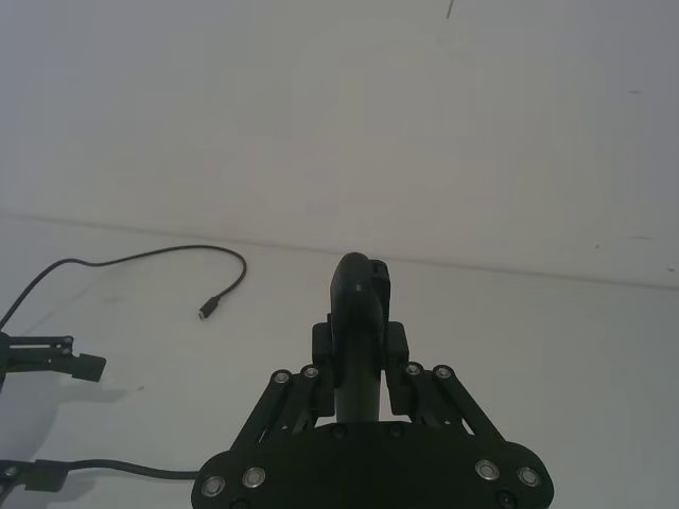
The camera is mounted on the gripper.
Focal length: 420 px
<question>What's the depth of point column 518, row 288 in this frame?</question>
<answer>57.0cm</answer>
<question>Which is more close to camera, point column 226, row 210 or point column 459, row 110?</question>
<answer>point column 459, row 110</answer>
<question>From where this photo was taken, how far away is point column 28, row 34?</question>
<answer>58.7cm</answer>
